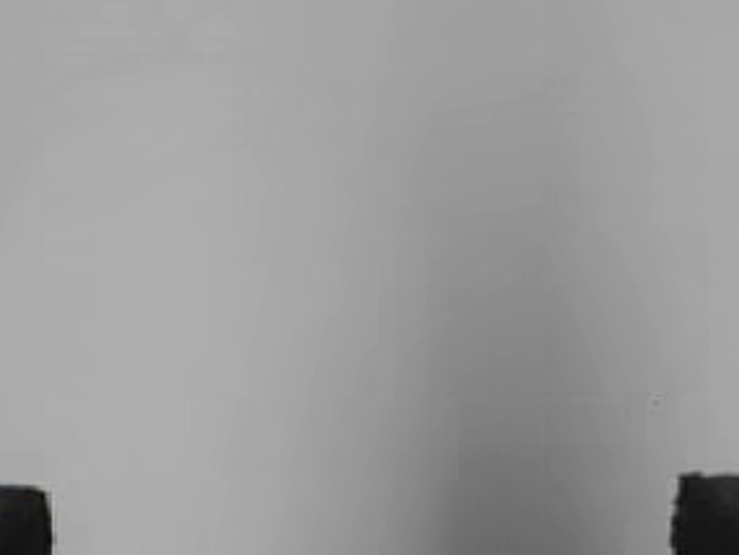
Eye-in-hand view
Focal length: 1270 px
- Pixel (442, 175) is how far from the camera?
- 0.413 meters
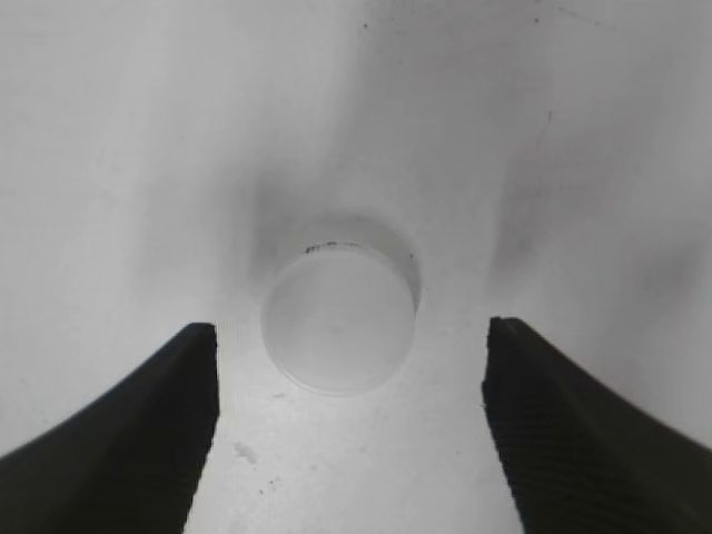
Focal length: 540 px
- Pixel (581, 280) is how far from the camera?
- 0.143 meters
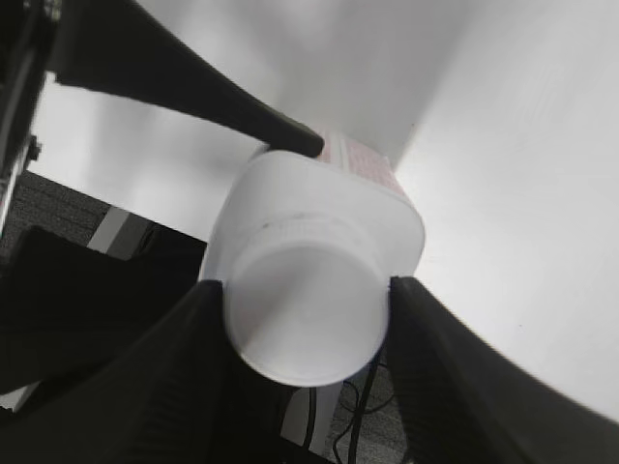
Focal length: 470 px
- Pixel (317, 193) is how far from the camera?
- 0.127 meters
